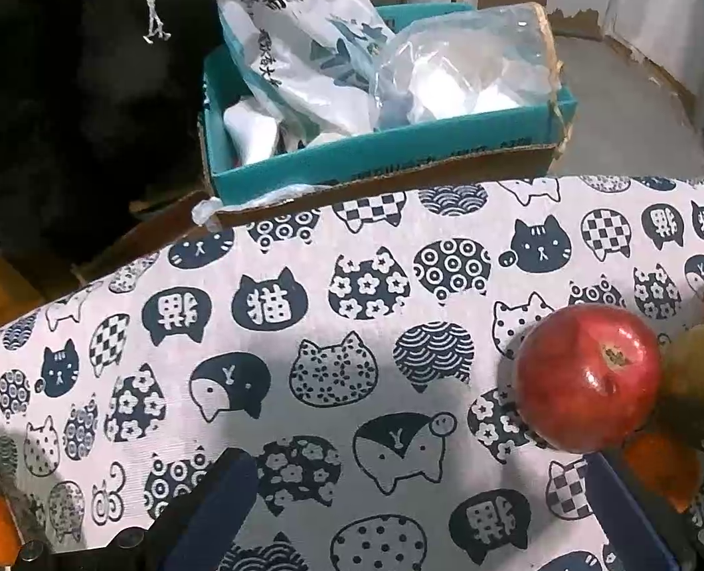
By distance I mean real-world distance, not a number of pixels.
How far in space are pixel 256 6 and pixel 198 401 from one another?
0.31m

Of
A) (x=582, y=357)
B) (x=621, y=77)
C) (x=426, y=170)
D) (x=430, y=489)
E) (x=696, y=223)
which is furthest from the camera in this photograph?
(x=621, y=77)

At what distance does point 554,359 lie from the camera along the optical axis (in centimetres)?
14.2

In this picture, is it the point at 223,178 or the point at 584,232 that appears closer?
the point at 584,232

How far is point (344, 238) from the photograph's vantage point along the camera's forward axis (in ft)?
0.72

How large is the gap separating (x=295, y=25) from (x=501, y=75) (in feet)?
0.66

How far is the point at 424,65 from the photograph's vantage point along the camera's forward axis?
0.35 metres

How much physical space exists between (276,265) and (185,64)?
0.32 metres

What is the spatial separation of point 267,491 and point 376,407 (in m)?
0.06

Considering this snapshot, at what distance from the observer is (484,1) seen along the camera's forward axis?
3.840 ft

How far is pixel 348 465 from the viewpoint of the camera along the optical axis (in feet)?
0.55

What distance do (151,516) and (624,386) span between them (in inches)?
8.18

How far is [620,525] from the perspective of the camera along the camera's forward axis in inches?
2.73

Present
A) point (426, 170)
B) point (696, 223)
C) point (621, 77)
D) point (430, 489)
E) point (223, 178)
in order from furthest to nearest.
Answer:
1. point (621, 77)
2. point (426, 170)
3. point (223, 178)
4. point (696, 223)
5. point (430, 489)

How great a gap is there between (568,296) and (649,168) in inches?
36.45

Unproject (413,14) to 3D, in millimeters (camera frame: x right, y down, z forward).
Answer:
(65, -374, 465)

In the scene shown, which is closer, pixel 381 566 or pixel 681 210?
pixel 381 566

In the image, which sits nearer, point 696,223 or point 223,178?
point 696,223

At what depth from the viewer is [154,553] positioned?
6.3 centimetres

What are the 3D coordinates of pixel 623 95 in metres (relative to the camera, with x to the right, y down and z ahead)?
(0.838, -0.660, 1.009)

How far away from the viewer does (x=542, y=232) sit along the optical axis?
0.714ft

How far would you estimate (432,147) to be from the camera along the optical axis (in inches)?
13.25

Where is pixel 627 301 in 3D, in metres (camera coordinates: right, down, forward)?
(0.163, 0.006, 0.204)
